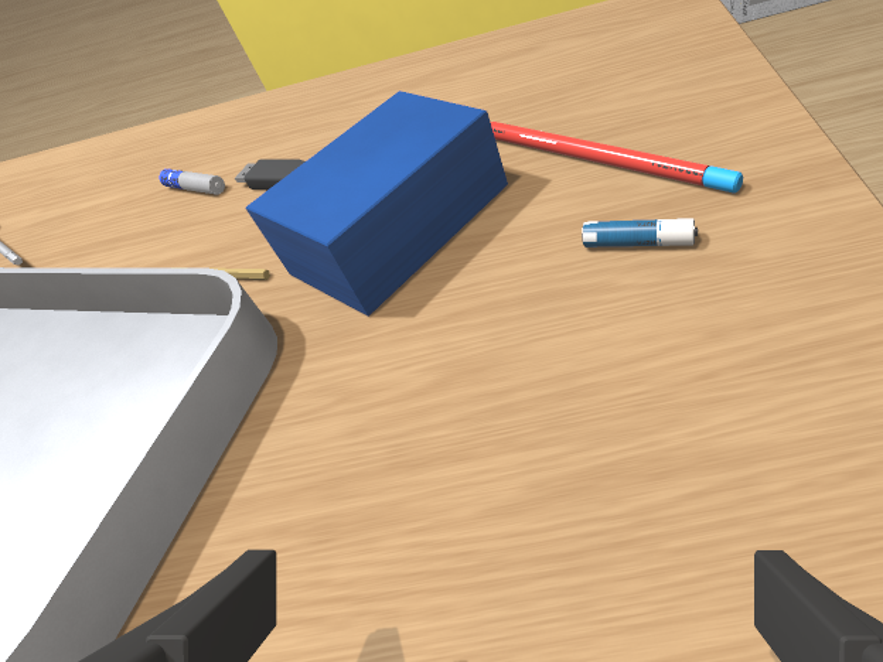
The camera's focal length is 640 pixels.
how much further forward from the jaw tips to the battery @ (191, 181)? 0.223m.
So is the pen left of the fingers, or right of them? Right.
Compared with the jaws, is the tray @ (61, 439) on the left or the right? Left.
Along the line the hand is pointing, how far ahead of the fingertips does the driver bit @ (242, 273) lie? 0.161m.
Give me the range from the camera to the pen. 0.293m.
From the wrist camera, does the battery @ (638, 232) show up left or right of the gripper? Right.
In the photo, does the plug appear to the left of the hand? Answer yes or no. Yes.
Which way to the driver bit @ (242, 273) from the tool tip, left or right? Left.
